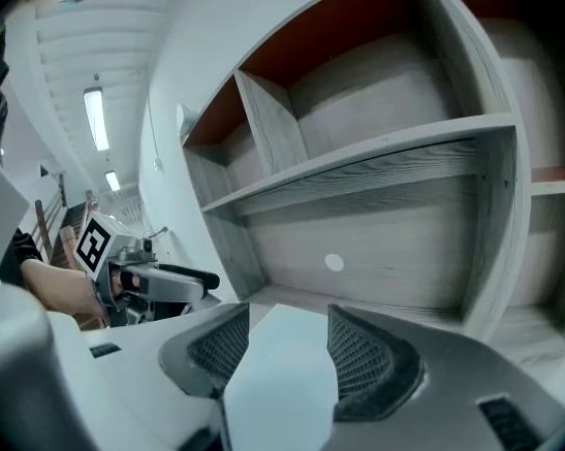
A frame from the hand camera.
Pixel (263, 160) sits 23 centimeters from the camera.
The distance from the camera to pixel (352, 138) comes out to 26 centimeters.
A straight line from pixel (177, 217) to pixel (352, 138) would be 145 centimeters long.
